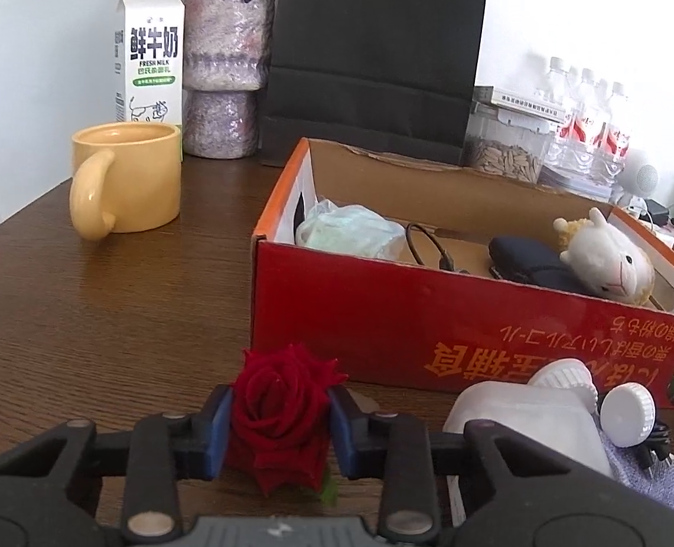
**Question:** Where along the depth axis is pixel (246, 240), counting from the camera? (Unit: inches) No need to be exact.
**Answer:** Looks like 14 inches.

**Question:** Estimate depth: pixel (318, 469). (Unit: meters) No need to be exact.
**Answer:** Close to 0.14 meters.

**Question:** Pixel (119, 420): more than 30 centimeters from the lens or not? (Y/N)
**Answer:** N

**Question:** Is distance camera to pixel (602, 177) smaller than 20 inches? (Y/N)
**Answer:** N

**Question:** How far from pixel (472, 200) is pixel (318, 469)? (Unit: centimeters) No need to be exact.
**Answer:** The distance is about 32 centimeters.

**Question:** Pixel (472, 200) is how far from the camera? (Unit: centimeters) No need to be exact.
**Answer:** Pixel (472, 200) sits about 40 centimeters away.

